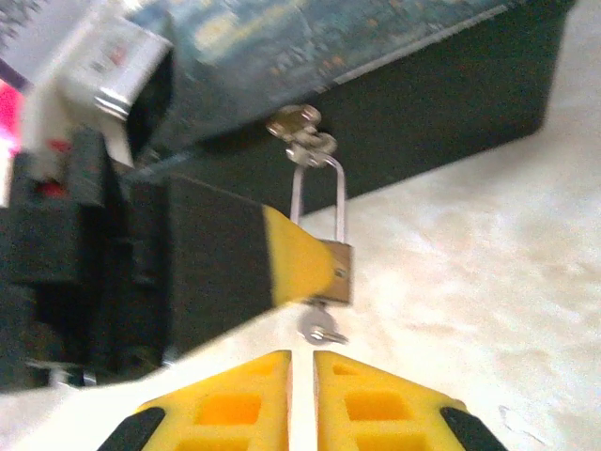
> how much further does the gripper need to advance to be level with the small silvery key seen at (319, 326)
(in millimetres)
46mm more.
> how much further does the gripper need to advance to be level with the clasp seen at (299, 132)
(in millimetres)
96mm more.
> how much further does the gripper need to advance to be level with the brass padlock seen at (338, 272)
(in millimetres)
59mm more.
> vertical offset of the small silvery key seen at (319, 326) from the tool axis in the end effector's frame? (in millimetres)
It's 25mm down in the gripper's frame.
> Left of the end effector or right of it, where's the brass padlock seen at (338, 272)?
My answer: right.
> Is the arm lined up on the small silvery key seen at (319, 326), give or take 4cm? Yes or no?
yes
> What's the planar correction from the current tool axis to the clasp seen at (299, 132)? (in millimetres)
The gripper should go 1mm left and 40mm up.
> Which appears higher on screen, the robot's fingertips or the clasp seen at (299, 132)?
In the 2D image, the clasp seen at (299, 132) appears higher than the robot's fingertips.
